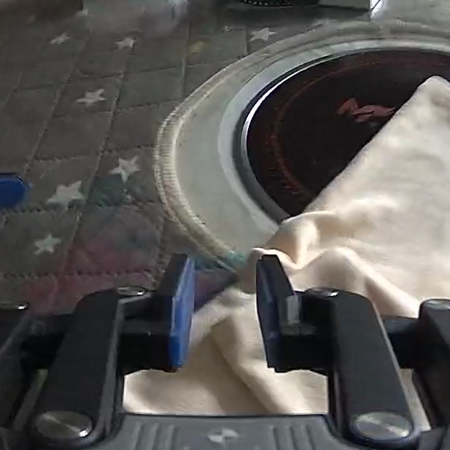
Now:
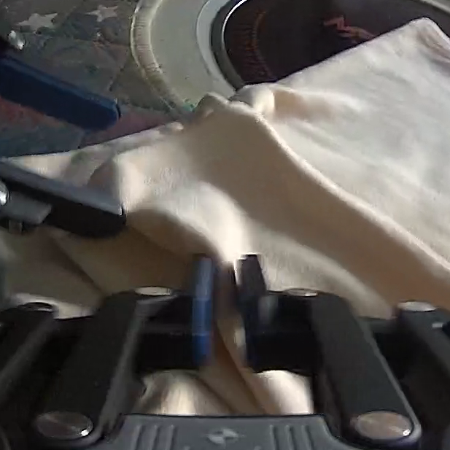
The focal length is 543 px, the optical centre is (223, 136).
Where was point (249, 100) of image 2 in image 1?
[293, 236]
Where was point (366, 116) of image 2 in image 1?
[404, 212]
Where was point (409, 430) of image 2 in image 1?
on the gripper
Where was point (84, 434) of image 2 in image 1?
on the gripper
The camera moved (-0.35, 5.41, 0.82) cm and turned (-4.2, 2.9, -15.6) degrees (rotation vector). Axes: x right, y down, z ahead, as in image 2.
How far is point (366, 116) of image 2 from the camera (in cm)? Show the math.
Match in image 1: (404, 212)
Lens distortion: too large to triangulate
Depth ≈ 28.1 cm
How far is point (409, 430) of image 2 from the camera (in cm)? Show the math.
Match in image 1: it moves with the camera, so can't triangulate
Depth ≈ 5.3 cm
